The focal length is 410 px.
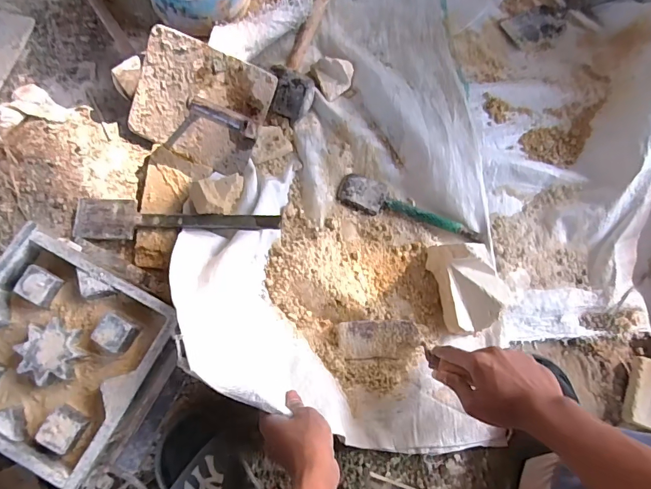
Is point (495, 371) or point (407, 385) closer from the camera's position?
point (495, 371)

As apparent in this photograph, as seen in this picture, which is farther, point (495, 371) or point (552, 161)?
point (552, 161)

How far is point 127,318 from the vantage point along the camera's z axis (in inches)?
19.63

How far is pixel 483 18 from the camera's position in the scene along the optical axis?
787 mm

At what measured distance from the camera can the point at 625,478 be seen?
356mm

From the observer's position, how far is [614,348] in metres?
0.655

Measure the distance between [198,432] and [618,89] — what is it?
2.840 feet

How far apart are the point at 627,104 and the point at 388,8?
431mm

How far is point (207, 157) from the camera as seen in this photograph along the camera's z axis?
66.5cm

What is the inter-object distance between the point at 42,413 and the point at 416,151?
64.0cm

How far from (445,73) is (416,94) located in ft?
0.212

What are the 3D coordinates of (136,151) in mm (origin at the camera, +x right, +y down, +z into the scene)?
(-312, -150, 673)

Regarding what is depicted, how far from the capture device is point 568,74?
2.485 ft

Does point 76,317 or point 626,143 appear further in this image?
point 626,143

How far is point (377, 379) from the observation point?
0.599 meters

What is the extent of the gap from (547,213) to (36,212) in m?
0.819

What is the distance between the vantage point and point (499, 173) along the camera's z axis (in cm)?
69.8

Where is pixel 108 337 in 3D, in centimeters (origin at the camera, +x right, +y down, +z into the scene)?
(-25.8, 11.1, 46.9)

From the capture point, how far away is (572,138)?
2.420 feet

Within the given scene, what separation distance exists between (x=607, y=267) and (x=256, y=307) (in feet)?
1.807

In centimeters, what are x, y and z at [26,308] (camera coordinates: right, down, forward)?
(-38.3, 8.3, 50.2)

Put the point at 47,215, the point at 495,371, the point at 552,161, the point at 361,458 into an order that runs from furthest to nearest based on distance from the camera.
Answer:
1. the point at 552,161
2. the point at 47,215
3. the point at 361,458
4. the point at 495,371

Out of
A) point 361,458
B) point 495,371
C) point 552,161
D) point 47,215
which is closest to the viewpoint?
point 495,371
